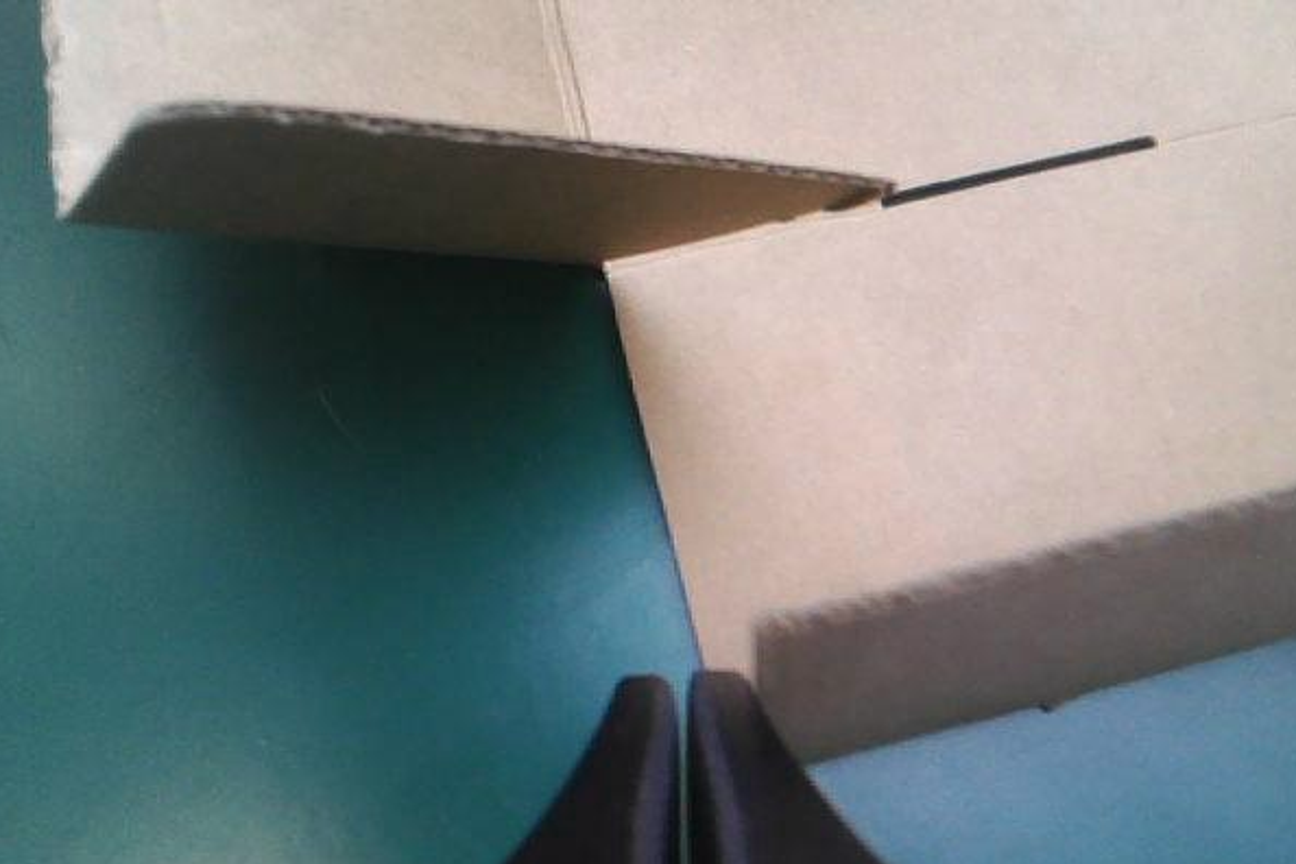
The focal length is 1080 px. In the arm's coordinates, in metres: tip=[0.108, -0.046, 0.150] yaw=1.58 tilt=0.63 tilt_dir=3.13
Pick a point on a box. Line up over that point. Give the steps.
Box: at (963, 415)
Where the gripper would land: (676, 756)
Gap right in the picture ≈ 0.059 m
Gap up in the picture ≈ 0.063 m
Picture right, in the arm's axes = (cos(yaw), sin(yaw)) = (cos(1.58), sin(1.58)) = (-0.009, 1.000)
Picture up, in the arm's axes = (-sin(yaw), cos(yaw)) = (-1.000, -0.009)
Move = gap right × picture right + gap up × picture up = 0.059 × (-0.009, 1.000) + 0.063 × (-1.000, -0.009) = (-0.064, 0.058) m
Target = tip + move = (0.108, -0.046) + (-0.064, 0.058) = (0.044, 0.012) m
Length of the move = √((-0.064)² + 0.058²) = 0.086 m
Lined up before the move (within 0.02 m)? 0.086 ≥ 0.02, so no
